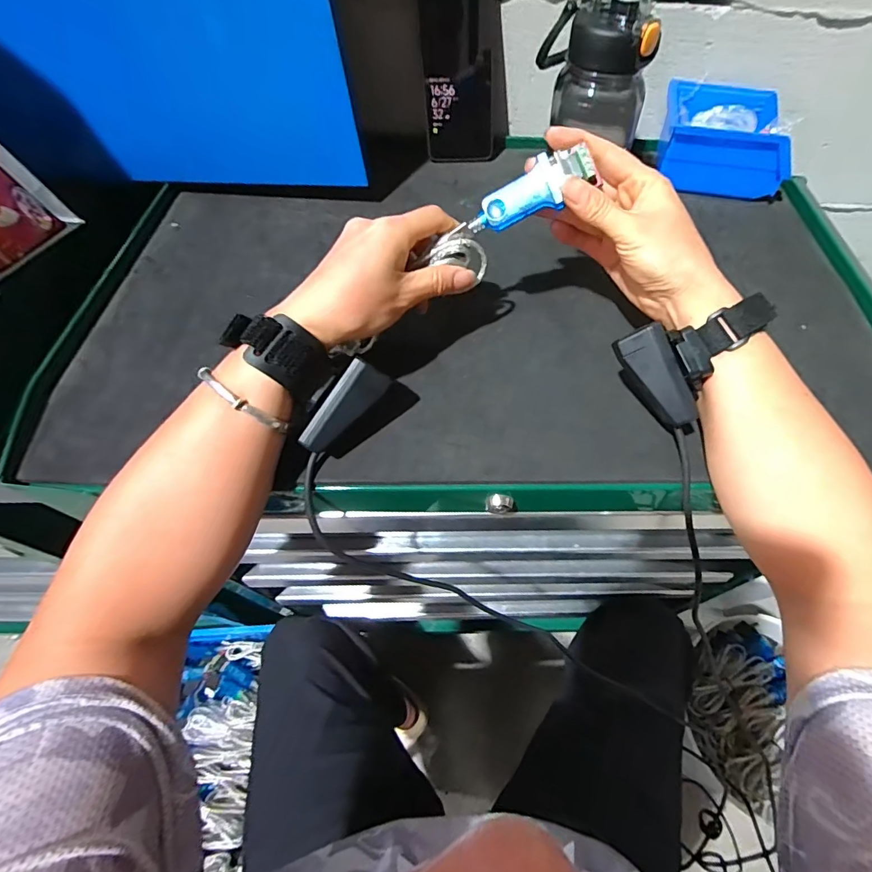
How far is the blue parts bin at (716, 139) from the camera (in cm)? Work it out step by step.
Edge pixels: (658, 143), (791, 143)
Physical size ≈ 14.8 cm
Apparent size = 791 - 658 = 133 px
Focal length ≈ 440 px
Distance = focal length · physical size / apparent size = 440 · 14.8 / 133 = 49.0 cm
